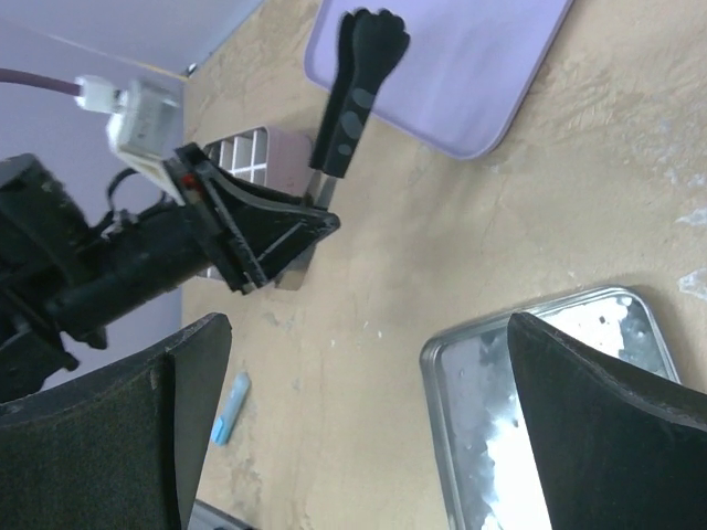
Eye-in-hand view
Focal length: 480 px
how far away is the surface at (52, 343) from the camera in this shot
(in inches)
roughly 12.1 in
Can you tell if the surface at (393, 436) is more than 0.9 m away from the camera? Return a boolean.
false
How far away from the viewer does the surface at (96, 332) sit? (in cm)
roughly 33.6 cm
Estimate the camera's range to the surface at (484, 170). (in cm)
roughly 37.7 cm
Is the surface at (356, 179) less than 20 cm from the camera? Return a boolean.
false
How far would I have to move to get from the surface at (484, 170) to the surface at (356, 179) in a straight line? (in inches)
roughly 6.2 in
